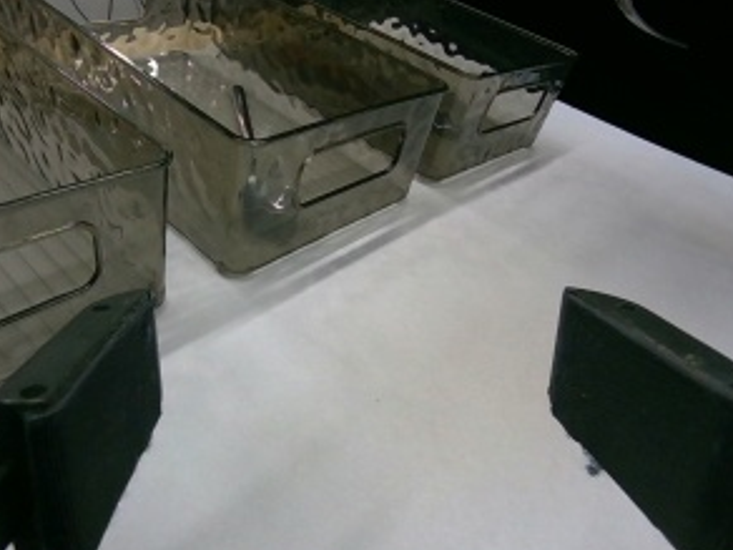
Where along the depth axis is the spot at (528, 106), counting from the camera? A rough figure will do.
Approximately 0.42 metres.
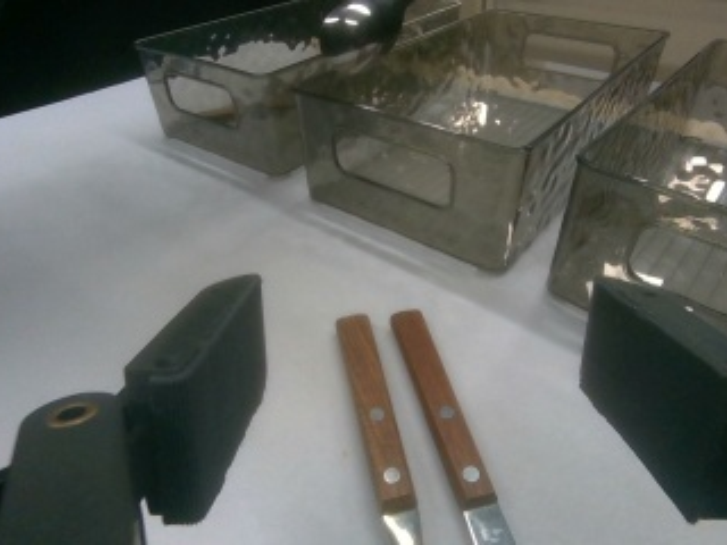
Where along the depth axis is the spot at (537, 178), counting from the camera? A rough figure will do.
Approximately 0.25 metres.
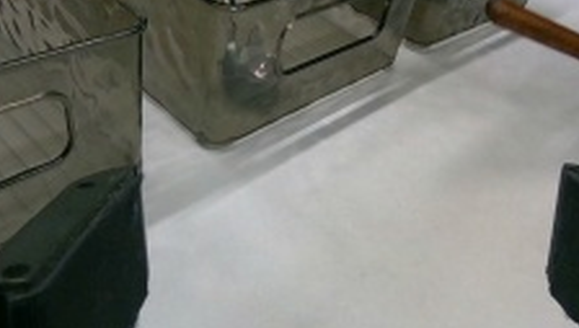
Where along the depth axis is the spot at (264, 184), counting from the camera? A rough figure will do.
Approximately 0.26 metres.
